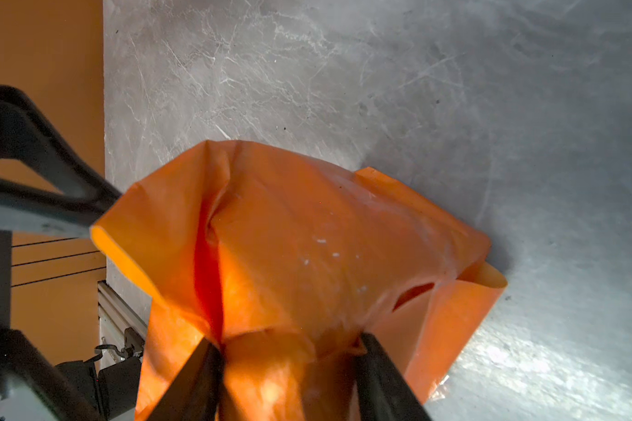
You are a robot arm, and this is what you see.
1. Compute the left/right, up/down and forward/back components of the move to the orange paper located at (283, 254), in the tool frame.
0.2 centimetres to the left, then 3.0 centimetres up, then 0.7 centimetres forward
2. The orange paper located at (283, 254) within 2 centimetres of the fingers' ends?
No
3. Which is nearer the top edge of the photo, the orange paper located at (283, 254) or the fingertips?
The orange paper located at (283, 254)
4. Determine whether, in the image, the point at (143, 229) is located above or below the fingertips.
Above
